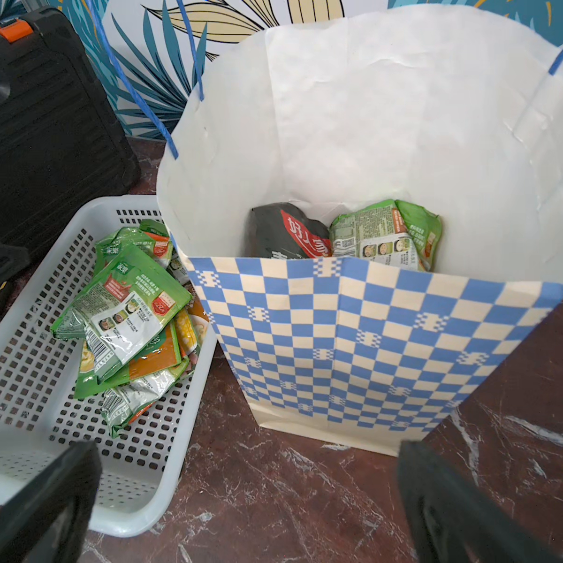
From the viewpoint of someone looking out from the camera, is the bag seen at (424, 104) on their right or left?

Right

If this picture were projected onto a screen, which side would the bag seen at (424, 104) be on for the audience in front: right or left?

Right

